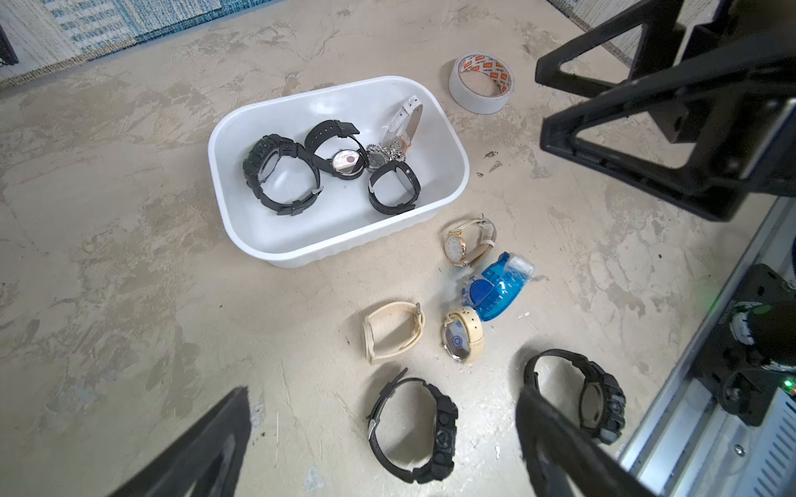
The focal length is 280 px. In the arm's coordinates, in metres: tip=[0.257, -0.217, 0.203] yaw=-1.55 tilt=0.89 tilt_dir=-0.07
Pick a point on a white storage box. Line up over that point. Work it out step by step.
White storage box: pixel (341, 221)
Where the gripper would land: (363, 382)
Error right in the picture ≈ -0.030 m
Error up in the picture ≈ 0.154 m
Picture right, in the arm's axes = (cos(yaw), sin(yaw)) = (cos(-1.55), sin(-1.55)) = (0.021, -1.000)
Picture up, in the arm's axes = (-sin(yaw), cos(yaw)) = (1.000, 0.021)
Move = error right × picture right + error up × picture up = -0.030 × (0.021, -1.000) + 0.154 × (1.000, 0.021) = (0.153, 0.033) m
Target = tip + move = (0.257, -0.217) + (0.153, 0.033) = (0.410, -0.184) m
Length of the move = √(0.153² + 0.033²) = 0.157 m
Lined up before moving (within 0.02 m)? 0.157 ≥ 0.02, so no
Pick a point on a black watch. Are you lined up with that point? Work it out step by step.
Black watch: pixel (396, 166)
Where the gripper would land: (363, 382)
Error right in the picture ≈ 0.031 m
Error up in the picture ≈ 0.213 m
Picture right, in the arm's axes = (cos(yaw), sin(yaw)) = (cos(-1.55), sin(-1.55)) = (0.021, -1.000)
Picture up, in the arm's axes = (-sin(yaw), cos(yaw)) = (1.000, 0.021)
Move = error right × picture right + error up × picture up = 0.031 × (0.021, -1.000) + 0.213 × (1.000, 0.021) = (0.214, -0.027) m
Target = tip + move = (0.257, -0.217) + (0.214, -0.027) = (0.471, -0.244) m
Length of the move = √(0.214² + (-0.027)²) = 0.216 m
Lined up (within 0.02 m)? 0.216 ≥ 0.02, so no
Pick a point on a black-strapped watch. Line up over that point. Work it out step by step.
Black-strapped watch: pixel (438, 468)
Where the gripper would land: (363, 382)
Error right in the picture ≈ 0.057 m
Error up in the picture ≈ -0.055 m
Picture right, in the arm's axes = (cos(yaw), sin(yaw)) = (cos(-1.55), sin(-1.55)) = (0.021, -1.000)
Picture up, in the arm's axes = (-sin(yaw), cos(yaw)) = (1.000, 0.021)
Move = error right × picture right + error up × picture up = 0.057 × (0.021, -1.000) + (-0.055) × (1.000, 0.021) = (-0.054, -0.058) m
Target = tip + move = (0.257, -0.217) + (-0.054, -0.058) = (0.203, -0.275) m
Length of the move = √((-0.054)² + (-0.058)²) = 0.079 m
Lined up before moving (within 0.02 m)? 0.079 ≥ 0.02, so no
